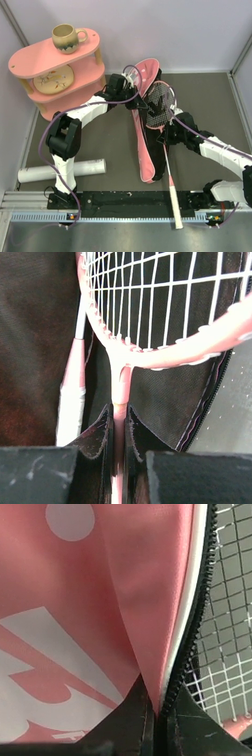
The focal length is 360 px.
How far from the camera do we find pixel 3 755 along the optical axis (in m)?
0.04

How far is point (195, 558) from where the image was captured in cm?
10.9

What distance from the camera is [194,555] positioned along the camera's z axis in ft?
0.36

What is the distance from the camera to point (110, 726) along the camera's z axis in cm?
9.1

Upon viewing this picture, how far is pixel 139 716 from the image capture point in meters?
0.10

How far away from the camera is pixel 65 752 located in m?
0.04
